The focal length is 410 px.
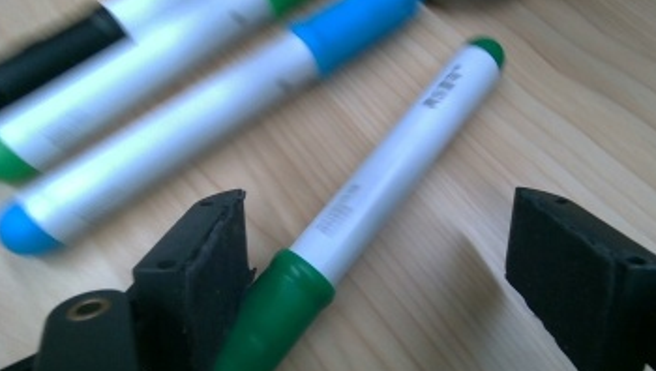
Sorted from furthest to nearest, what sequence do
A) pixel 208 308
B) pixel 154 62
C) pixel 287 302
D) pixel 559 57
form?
pixel 559 57 > pixel 154 62 > pixel 287 302 > pixel 208 308

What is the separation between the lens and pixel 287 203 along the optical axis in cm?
11.4

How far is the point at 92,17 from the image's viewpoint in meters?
0.116

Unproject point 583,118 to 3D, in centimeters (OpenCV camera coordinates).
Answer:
(8.2, -2.1, 12.8)

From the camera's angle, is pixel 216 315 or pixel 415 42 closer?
pixel 216 315

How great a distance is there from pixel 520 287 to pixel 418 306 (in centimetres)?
2.6

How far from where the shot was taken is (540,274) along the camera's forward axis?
3.10 inches

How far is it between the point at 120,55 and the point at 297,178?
59 mm

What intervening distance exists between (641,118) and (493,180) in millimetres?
58

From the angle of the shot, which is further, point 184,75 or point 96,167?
point 184,75

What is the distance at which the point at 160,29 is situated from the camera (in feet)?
0.386

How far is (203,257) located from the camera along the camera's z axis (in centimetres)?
6.5

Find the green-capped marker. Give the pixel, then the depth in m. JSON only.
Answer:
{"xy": [387, 177], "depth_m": 0.103}

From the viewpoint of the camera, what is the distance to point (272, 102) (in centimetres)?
11.8

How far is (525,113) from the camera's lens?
12.8 cm

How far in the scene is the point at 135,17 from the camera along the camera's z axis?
118 mm

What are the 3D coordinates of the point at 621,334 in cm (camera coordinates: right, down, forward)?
(4.6, 2.4, 6.2)

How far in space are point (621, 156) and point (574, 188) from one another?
0.021 metres
